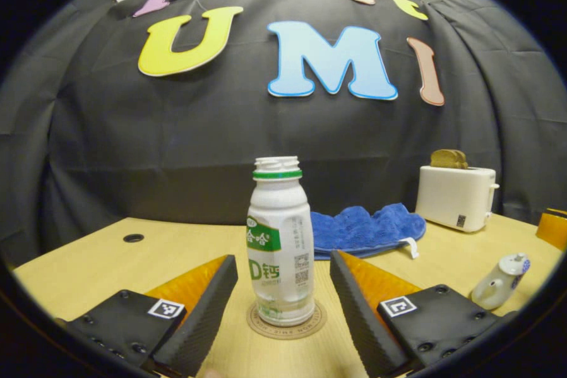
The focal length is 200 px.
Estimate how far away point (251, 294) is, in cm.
23.6
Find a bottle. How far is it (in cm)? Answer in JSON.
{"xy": [277, 221], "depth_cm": 13.8}
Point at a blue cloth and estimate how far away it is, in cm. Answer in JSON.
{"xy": [358, 233], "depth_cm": 35.0}
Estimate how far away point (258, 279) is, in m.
0.150
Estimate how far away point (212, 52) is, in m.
0.481
